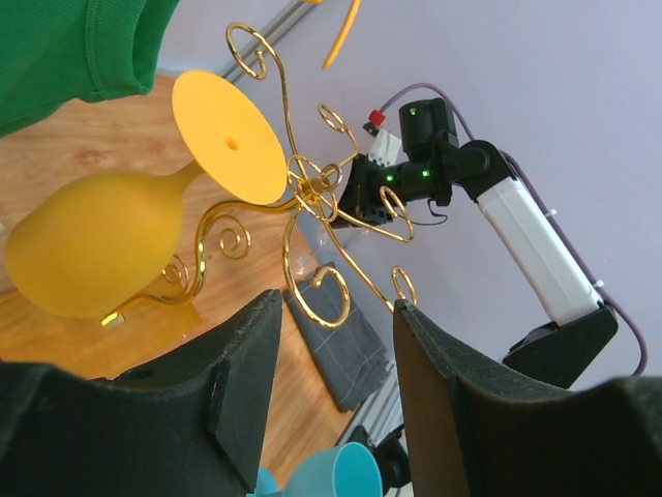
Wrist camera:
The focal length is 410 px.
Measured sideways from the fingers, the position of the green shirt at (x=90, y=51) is 13.9 cm left.
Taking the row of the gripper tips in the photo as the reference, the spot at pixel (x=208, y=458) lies below it.
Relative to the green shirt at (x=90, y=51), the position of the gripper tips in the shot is lower.
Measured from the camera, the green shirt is 22.0 cm away.
